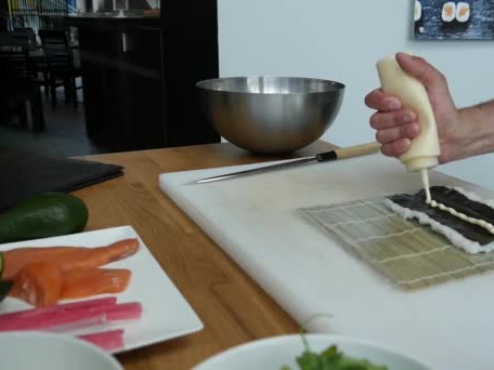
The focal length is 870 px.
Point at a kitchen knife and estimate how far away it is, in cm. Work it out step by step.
Pixel: (302, 161)
Edges: (194, 183), (378, 146)
Span in pixels = sqrt((378 - 194)^2 + (183 - 146)^2) = 188 px
Physical span ≈ 29.0 cm
Depth = focal length * physical span / span in pixels = 870 * 29.0 / 188 = 134.2 cm
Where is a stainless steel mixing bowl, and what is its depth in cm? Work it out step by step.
Pixel: (270, 110)
Edges: (202, 108), (338, 111)
Span in pixels = sqrt((338 - 202)^2 + (111 - 108)^2) = 136 px
Physical span ≈ 20.8 cm
Depth = focal length * physical span / span in pixels = 870 * 20.8 / 136 = 133.1 cm
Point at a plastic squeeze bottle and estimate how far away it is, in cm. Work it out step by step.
Pixel: (425, 117)
Edges: (392, 54), (430, 201)
Span in pixels = sqrt((430 - 392)^2 + (201 - 54)^2) = 152 px
Physical span ≈ 18.7 cm
Depth = focal length * physical span / span in pixels = 870 * 18.7 / 152 = 107.0 cm
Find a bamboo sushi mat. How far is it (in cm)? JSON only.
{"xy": [415, 245], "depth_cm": 99.6}
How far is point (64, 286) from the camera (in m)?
0.875
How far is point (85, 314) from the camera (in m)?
0.800
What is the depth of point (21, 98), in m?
1.788
